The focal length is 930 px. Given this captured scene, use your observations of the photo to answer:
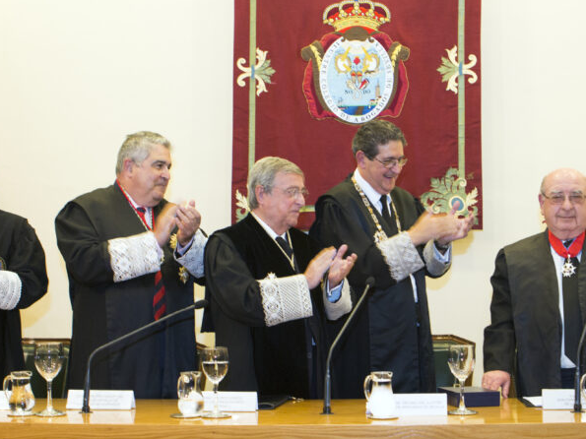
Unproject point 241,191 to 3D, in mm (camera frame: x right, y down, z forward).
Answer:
(-291, -160, 5341)

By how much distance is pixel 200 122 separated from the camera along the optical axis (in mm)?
5550

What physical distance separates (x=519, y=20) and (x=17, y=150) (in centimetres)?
308

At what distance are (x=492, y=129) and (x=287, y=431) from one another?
328 centimetres

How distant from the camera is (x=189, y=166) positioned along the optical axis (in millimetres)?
5545

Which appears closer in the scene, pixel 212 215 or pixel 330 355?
pixel 330 355

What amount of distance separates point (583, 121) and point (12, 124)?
133 inches

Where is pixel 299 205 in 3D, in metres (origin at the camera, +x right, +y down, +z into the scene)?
(0.03, -0.05, 3.48)

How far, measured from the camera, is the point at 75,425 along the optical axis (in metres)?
2.58

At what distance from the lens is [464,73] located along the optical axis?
5.29 m

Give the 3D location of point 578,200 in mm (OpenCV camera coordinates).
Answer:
(1105, -75, 3525)

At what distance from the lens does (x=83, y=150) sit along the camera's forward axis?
5617 millimetres

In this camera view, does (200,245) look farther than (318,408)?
Yes

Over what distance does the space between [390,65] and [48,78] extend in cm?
205

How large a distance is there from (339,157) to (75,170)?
159cm

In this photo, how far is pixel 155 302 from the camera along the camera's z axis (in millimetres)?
3657

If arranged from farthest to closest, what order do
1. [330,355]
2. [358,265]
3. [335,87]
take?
[335,87], [358,265], [330,355]

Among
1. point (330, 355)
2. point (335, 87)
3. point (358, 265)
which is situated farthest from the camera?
point (335, 87)

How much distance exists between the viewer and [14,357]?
387 cm

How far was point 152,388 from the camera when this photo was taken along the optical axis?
3644 millimetres

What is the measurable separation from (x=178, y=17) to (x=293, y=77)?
0.82 metres

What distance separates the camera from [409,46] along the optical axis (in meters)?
5.35

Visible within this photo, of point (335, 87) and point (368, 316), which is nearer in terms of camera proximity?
point (368, 316)
